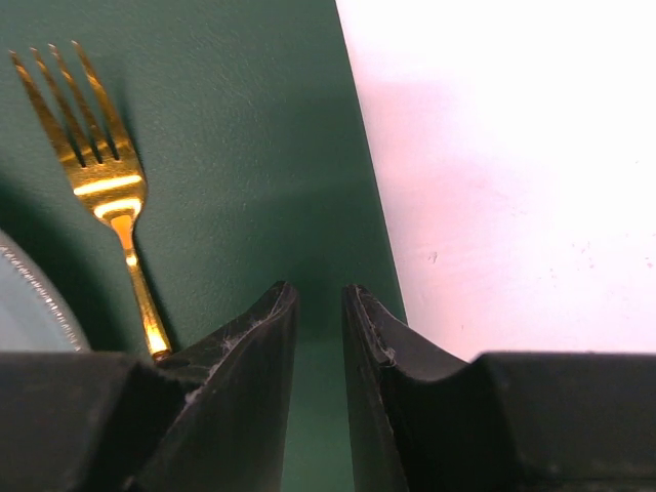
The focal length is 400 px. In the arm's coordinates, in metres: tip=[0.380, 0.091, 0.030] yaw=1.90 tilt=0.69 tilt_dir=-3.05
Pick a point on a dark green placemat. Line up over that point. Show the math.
Dark green placemat: pixel (233, 91)
Where the gripper would land: (311, 279)
Gap right in the image ≈ -0.028 m
Gap up in the image ≈ 0.073 m
Image right, in the arm's axes = (cos(yaw), sin(yaw)) = (cos(1.90), sin(1.90)) = (-0.323, 0.946)
Image up, in the arm's axes = (-sin(yaw), cos(yaw)) = (-0.946, -0.323)
Move = gap right * image right + gap up * image up = -0.028 * (-0.323, 0.946) + 0.073 * (-0.946, -0.323) = (-0.060, -0.050) m
New position = tip + move = (0.380, 0.091) + (-0.060, -0.050) = (0.320, 0.041) m
Distance to move = sqrt((-0.060)^2 + (-0.050)^2) = 0.078 m
Already lined up (within 0.02 m)? 0.078 >= 0.02, so no
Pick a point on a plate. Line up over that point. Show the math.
Plate: pixel (37, 322)
Where the gripper would land: (311, 279)
Gap right in the image ≈ -0.093 m
Gap up in the image ≈ -0.004 m
Image right, in the arm's axes = (cos(yaw), sin(yaw)) = (cos(1.90), sin(1.90)) = (-0.323, 0.946)
Image up, in the arm's axes = (-sin(yaw), cos(yaw)) = (-0.946, -0.323)
Move = gap right * image right + gap up * image up = -0.093 * (-0.323, 0.946) + (-0.004) * (-0.946, -0.323) = (0.034, -0.087) m
New position = tip + move = (0.380, 0.091) + (0.034, -0.087) = (0.414, 0.004) m
Distance to move = sqrt(0.034^2 + (-0.087)^2) = 0.093 m
Already lined up (within 0.02 m)? 0.093 >= 0.02, so no
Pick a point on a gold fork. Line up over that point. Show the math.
Gold fork: pixel (106, 174)
Where the gripper would land: (311, 279)
Gap right in the image ≈ -0.073 m
Gap up in the image ≈ 0.043 m
Image right, in the arm's axes = (cos(yaw), sin(yaw)) = (cos(1.90), sin(1.90)) = (-0.323, 0.946)
Image up, in the arm's axes = (-sin(yaw), cos(yaw)) = (-0.946, -0.323)
Move = gap right * image right + gap up * image up = -0.073 * (-0.323, 0.946) + 0.043 * (-0.946, -0.323) = (-0.017, -0.083) m
New position = tip + move = (0.380, 0.091) + (-0.017, -0.083) = (0.363, 0.008) m
Distance to move = sqrt((-0.017)^2 + (-0.083)^2) = 0.085 m
Already lined up (within 0.02 m)? 0.085 >= 0.02, so no
